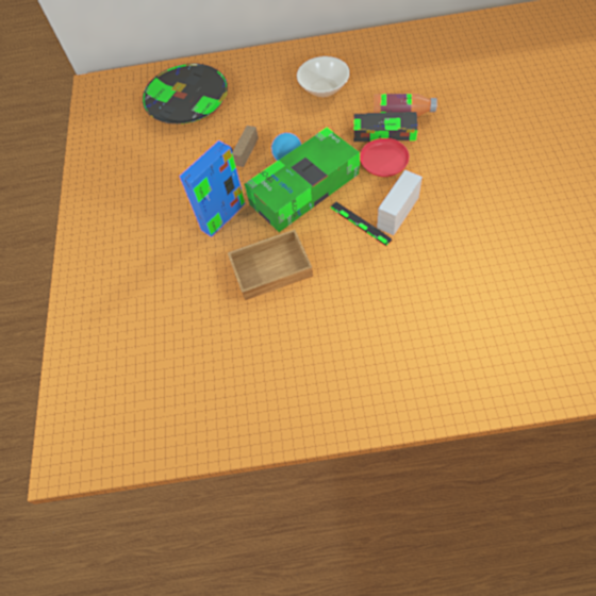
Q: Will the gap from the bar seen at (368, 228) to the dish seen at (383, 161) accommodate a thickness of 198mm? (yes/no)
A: No
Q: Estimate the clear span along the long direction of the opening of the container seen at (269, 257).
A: 134mm
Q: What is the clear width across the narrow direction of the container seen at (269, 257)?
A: 89mm
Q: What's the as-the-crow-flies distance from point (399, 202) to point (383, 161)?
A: 178mm
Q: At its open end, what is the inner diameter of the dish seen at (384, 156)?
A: 103mm
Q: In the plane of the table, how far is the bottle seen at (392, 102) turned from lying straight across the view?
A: 4 deg
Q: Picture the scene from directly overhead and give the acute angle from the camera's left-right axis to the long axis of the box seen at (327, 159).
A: 40 deg
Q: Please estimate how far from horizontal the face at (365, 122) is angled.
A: 0 deg
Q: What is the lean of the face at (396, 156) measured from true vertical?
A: 90 deg
